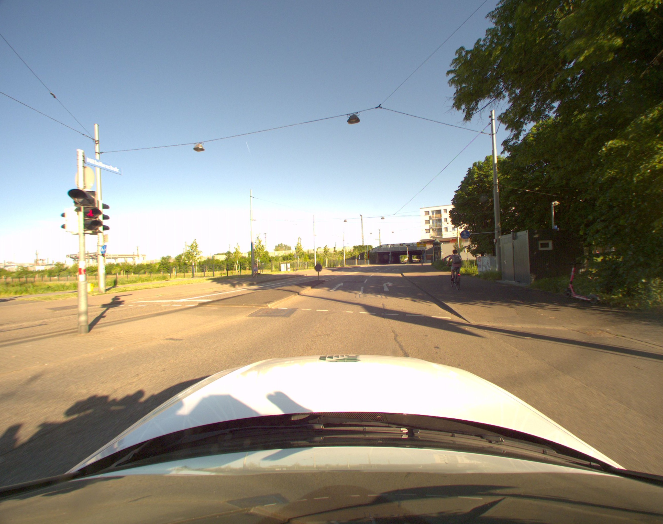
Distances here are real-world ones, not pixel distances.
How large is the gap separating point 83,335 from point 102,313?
15.9 ft

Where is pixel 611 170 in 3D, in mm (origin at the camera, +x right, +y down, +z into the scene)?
(6884, -2211, 6195)

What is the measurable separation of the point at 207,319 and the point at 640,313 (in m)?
10.7

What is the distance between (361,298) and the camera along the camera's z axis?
33.2ft

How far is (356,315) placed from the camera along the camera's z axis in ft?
23.1

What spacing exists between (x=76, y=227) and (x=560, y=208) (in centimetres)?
3106

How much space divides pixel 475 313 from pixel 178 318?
848 cm

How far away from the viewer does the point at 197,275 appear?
36450 mm

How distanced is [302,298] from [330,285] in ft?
19.7

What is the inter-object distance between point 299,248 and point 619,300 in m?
40.2

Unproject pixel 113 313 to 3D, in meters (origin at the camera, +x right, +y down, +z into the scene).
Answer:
(-7.66, 1.81, 8.52)

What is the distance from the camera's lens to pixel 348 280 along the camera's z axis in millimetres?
21650

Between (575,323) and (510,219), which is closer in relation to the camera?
(575,323)

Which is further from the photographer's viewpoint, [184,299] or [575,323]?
[184,299]

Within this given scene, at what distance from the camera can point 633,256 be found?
6.67 m

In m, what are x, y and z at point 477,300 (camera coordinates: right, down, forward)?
(4.90, 1.35, 8.57)

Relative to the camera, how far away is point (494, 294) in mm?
9609

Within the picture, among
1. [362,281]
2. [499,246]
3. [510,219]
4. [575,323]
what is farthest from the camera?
[510,219]

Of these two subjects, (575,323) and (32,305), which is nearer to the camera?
(575,323)

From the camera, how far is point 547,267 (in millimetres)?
11562

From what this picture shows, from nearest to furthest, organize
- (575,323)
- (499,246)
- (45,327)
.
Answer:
(575,323) → (45,327) → (499,246)

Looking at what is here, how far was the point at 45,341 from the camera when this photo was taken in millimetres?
4986

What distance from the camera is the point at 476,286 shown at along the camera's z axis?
12479mm
